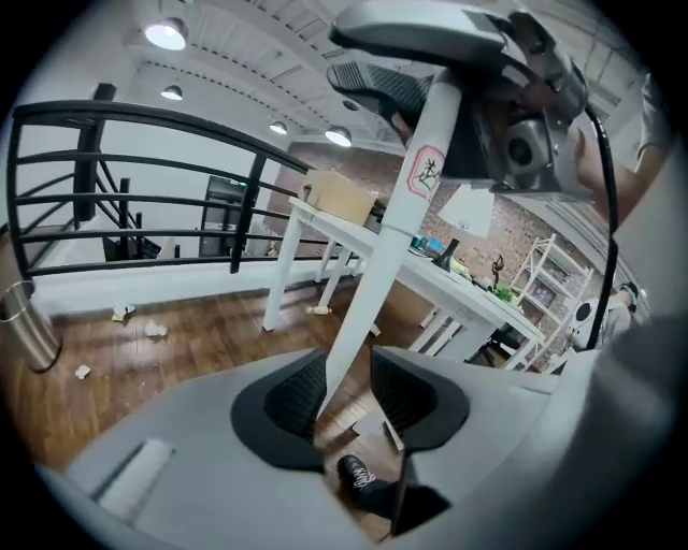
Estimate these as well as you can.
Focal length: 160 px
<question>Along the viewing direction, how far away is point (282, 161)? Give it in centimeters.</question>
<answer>approximately 86.7 cm</answer>
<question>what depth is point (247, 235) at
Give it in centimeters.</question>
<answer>approximately 99.3 cm</answer>
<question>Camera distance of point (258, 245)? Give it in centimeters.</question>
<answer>approximately 600.3 cm</answer>
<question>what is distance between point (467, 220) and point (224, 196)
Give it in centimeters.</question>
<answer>approximately 684.6 cm</answer>
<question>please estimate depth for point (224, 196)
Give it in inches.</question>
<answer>approximately 186.2 in</answer>
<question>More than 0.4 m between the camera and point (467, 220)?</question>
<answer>yes</answer>
